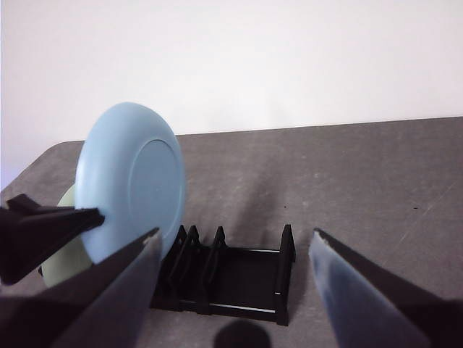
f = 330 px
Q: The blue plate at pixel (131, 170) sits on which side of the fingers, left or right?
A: left
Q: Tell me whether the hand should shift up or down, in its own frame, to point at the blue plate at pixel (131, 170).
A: down
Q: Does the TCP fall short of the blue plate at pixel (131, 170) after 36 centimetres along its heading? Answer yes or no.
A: no
